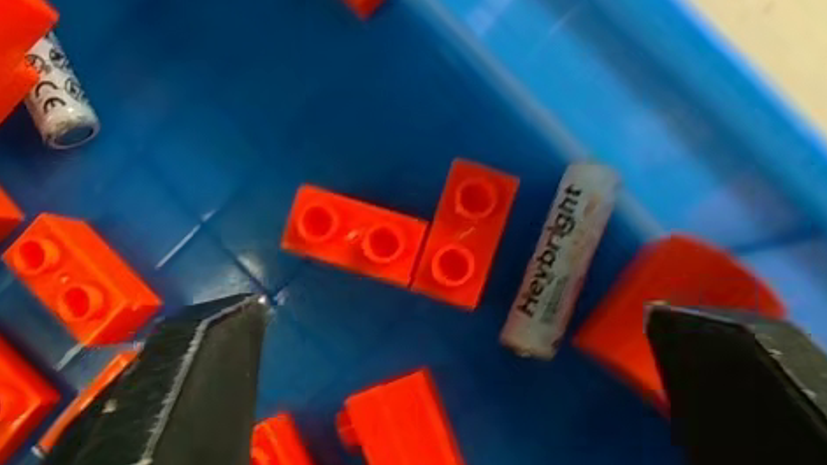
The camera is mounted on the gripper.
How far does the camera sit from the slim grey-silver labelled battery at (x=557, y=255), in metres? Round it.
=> Around 0.16 m
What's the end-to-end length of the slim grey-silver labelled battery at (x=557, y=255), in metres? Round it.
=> Around 0.05 m
